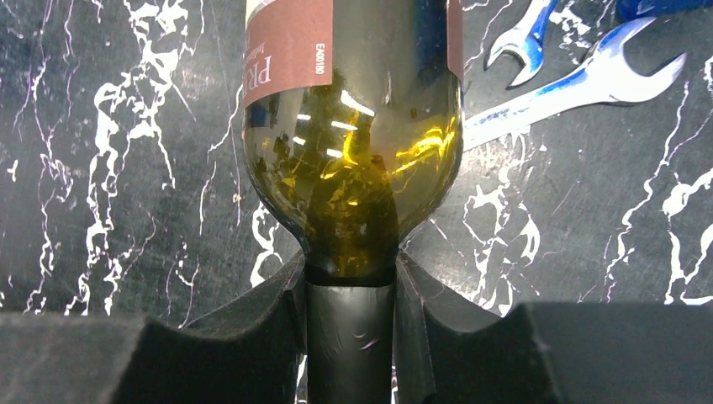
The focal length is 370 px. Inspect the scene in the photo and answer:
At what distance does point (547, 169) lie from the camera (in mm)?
229

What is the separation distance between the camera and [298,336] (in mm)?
104

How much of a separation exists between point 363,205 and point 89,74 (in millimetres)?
275

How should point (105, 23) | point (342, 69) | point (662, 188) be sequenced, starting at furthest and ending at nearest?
point (105, 23) > point (662, 188) > point (342, 69)

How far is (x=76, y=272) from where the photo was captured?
0.918ft

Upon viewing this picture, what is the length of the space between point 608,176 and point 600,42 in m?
0.080

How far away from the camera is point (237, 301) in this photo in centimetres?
8.7

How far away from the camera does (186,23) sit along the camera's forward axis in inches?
9.95

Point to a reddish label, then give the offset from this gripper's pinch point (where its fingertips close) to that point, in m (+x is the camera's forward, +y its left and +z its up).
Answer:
[289, 46], offset (-0.055, 0.016, 0.060)

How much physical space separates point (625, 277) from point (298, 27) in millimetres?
246

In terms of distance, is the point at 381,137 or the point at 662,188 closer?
the point at 381,137

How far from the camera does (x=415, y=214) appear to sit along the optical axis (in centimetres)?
10.9

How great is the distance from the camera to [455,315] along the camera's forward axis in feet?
0.249

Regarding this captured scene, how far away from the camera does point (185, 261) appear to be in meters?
0.267

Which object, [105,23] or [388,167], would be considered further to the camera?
[105,23]

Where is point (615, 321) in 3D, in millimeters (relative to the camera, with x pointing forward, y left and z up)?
(33, -24, -11)

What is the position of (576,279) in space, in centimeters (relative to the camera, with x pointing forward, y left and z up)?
(23.2, -14.1, -4.8)

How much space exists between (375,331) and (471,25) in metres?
0.204
